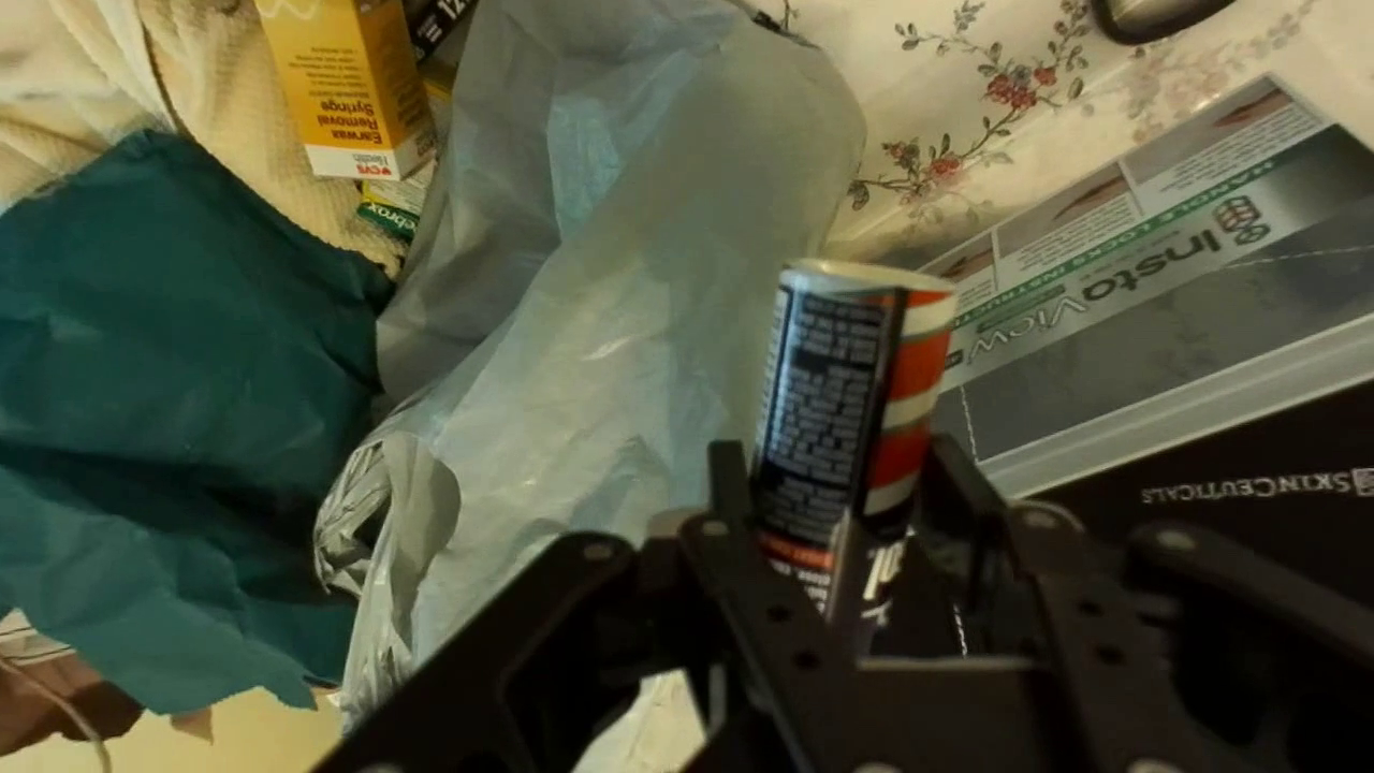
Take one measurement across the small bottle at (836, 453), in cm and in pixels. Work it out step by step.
Real size ≈ 3.1 cm
Endpoints: (755, 438), (919, 469)
Size in pixels = √((919 - 755)² + (469 - 438)²) = 167 px
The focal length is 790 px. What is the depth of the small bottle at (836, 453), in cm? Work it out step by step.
Depth = focal length × real size / size in pixels = 790 × 3.1 / 167 = 14.7 cm
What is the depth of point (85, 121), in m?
0.434
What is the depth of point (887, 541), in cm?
15.2
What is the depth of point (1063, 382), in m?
0.221
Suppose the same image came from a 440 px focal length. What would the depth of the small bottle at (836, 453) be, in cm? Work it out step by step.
Depth = focal length × real size / size in pixels = 440 × 3.1 / 167 = 8.2 cm
